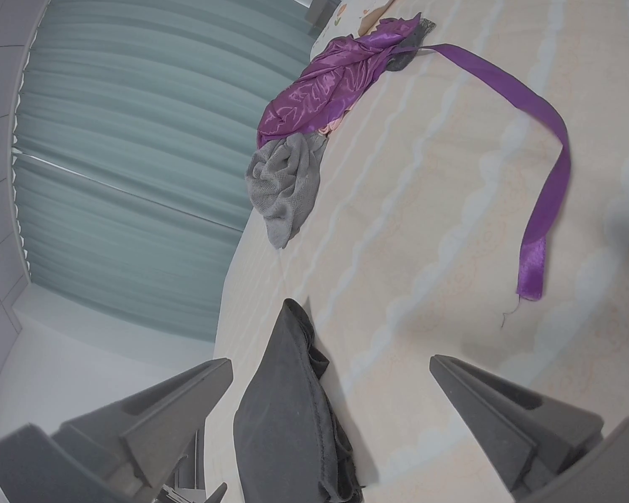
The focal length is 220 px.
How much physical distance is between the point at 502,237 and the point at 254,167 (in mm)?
401

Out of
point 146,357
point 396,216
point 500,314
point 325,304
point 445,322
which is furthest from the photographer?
point 146,357

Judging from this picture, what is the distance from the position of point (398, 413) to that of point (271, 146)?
43.1 centimetres

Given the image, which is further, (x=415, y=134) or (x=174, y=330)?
(x=174, y=330)

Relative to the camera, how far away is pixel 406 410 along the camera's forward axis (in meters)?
0.107

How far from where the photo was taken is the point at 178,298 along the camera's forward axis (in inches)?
78.74

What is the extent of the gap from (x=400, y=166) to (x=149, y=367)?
9.239ft

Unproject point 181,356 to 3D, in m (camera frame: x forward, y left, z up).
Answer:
(2.123, 1.531, -1.193)

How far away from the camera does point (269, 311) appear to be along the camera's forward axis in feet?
1.293

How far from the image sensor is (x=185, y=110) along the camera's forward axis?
1.178 metres

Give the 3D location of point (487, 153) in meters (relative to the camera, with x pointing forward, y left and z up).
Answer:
(0.107, -0.109, 0.063)

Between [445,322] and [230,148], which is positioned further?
[230,148]

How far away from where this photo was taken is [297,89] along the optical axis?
1.249ft

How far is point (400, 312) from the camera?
0.139m

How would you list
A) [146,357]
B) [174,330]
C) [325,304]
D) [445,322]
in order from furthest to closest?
[174,330] > [146,357] > [325,304] > [445,322]

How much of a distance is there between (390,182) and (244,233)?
4.090 ft

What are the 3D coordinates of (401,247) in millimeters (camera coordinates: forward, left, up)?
(156, -66, 3)

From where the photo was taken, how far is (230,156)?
1417mm

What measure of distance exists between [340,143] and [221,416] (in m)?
0.788

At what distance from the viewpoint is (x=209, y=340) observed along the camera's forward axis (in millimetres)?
2439

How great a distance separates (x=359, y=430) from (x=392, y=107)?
0.327 metres

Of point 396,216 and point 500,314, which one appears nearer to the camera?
point 500,314

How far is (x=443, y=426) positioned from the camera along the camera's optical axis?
8.3 centimetres
